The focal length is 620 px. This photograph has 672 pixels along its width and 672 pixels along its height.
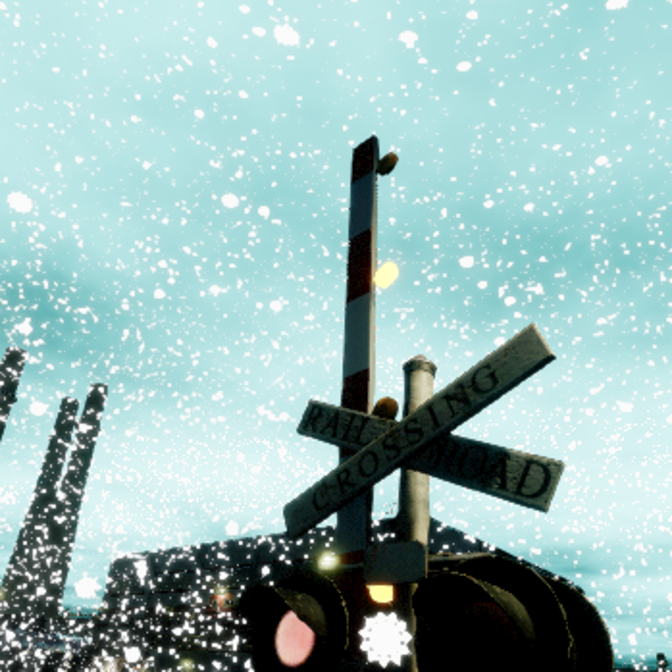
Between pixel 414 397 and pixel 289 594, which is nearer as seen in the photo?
pixel 289 594

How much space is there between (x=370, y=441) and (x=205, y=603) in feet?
177

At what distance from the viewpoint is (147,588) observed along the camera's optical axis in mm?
57537

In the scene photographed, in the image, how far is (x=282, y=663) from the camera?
3249 mm

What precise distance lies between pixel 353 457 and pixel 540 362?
126cm

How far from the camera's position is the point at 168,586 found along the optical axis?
55.9 meters

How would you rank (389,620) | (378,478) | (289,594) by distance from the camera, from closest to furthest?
(389,620), (289,594), (378,478)

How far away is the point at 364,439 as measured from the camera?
3.82 metres

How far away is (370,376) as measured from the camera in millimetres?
4232

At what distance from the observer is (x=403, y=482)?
3.51m

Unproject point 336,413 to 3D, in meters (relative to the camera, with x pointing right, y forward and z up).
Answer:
(0.00, 4.12, -0.55)

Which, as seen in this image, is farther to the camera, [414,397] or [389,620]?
[414,397]

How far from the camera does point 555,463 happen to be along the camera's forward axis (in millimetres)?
2893

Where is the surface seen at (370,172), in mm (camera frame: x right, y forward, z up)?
(286, 5353, 1273)

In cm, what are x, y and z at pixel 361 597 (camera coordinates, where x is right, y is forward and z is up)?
(15, 338, -154)

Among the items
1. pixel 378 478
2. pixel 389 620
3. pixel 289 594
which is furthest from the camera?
pixel 378 478

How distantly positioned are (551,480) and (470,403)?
0.65 meters

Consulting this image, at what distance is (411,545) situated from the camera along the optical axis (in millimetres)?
3167

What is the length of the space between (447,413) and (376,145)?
291 centimetres

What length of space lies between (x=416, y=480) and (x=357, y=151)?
323 centimetres

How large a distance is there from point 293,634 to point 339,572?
17.2 inches

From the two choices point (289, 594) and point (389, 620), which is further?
point (289, 594)

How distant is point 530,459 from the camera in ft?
9.81
